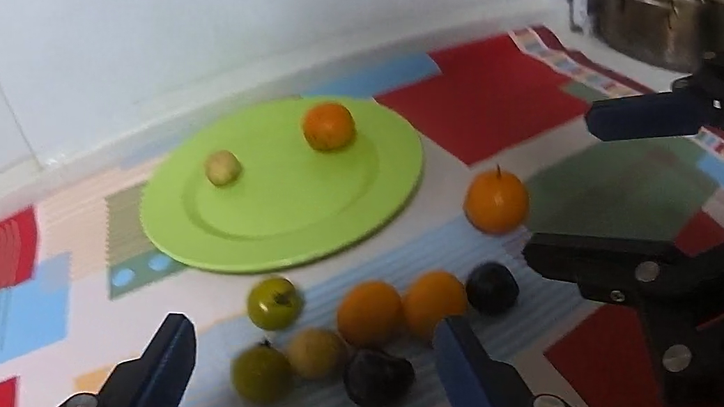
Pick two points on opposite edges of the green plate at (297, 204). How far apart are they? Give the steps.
Real span ≈ 21.3 cm
Opposite edges: (141, 221), (421, 146)
Span in pixels = sqrt((421 - 141)^2 + (221 - 146)^2) = 290 px
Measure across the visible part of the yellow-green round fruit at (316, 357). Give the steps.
Real span ≈ 2.5 cm
Opposite edges: (316, 327), (316, 379)
Span in pixels = 379 - 327 = 52 px
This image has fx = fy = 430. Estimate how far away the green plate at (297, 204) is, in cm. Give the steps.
Distance from the camera = focal length * real span / span in pixels = 430 * 21.3 / 290 = 31.6 cm
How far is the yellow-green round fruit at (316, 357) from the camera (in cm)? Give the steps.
Distance from the camera = focal length * real span / span in pixels = 430 * 2.5 / 52 = 20.7 cm
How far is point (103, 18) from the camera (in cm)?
32.3
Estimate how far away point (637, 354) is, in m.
0.162
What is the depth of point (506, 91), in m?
0.389
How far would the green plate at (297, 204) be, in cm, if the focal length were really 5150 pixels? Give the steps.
Distance from the camera = focal length * real span / span in pixels = 5150 * 21.3 / 290 = 378.3 cm
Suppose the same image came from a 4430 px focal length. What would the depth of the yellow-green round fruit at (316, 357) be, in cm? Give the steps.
Distance from the camera = focal length * real span / span in pixels = 4430 * 2.5 / 52 = 213.0 cm
